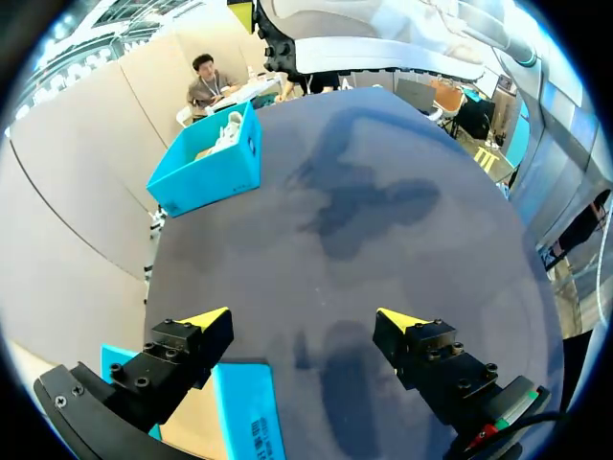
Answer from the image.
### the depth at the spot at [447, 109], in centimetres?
approximately 119.9 centimetres

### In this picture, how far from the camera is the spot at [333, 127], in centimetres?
approximately 61.2 centimetres

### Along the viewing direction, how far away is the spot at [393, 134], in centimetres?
approximately 53.7 centimetres

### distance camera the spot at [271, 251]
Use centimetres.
approximately 39.0 centimetres

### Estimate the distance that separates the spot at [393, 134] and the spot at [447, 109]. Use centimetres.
approximately 143.5 centimetres

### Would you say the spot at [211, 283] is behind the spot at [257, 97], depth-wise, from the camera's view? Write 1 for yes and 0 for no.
0

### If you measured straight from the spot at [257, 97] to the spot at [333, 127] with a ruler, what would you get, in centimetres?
approximately 146.0 centimetres

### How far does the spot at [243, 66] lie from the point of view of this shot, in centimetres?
approximately 160.7 centimetres

